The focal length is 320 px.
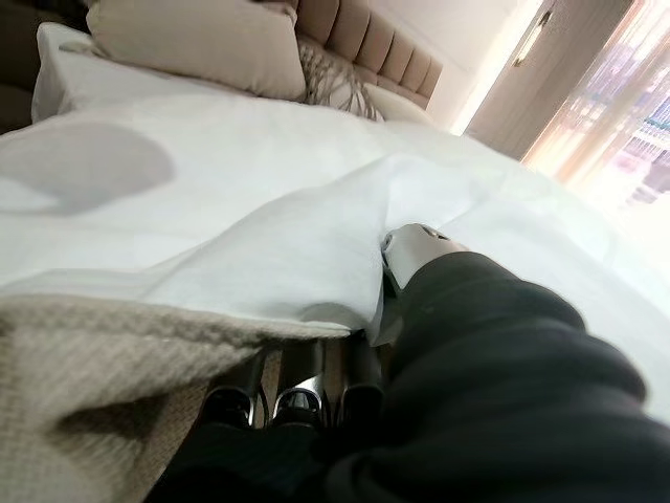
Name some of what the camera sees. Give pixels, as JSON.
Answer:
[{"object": "patterned cushion", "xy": [341, 79]}, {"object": "headboard", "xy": [366, 47]}, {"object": "plump tan pillow", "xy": [198, 43]}, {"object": "beige blanket", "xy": [95, 367]}]

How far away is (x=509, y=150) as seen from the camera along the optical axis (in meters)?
2.296
